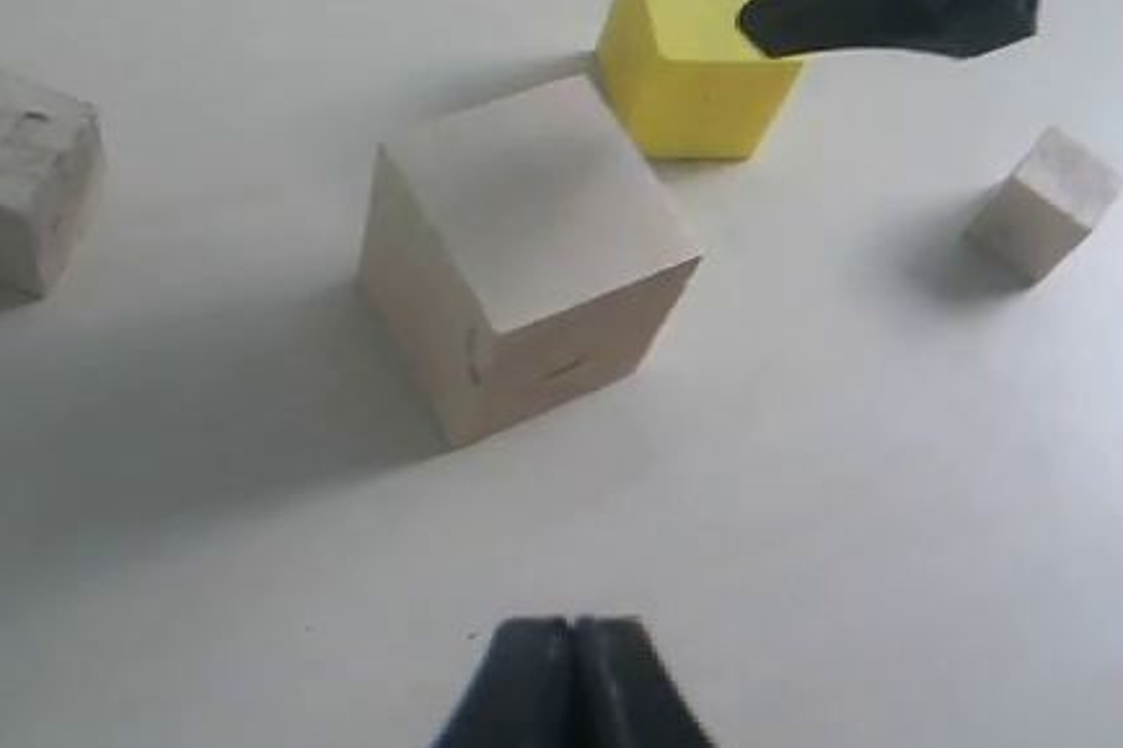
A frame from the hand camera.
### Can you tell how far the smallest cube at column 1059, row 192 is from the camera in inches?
20.2 inches

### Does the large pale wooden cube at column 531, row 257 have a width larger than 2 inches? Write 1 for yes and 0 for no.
1

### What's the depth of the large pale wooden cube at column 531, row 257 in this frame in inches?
15.5 inches

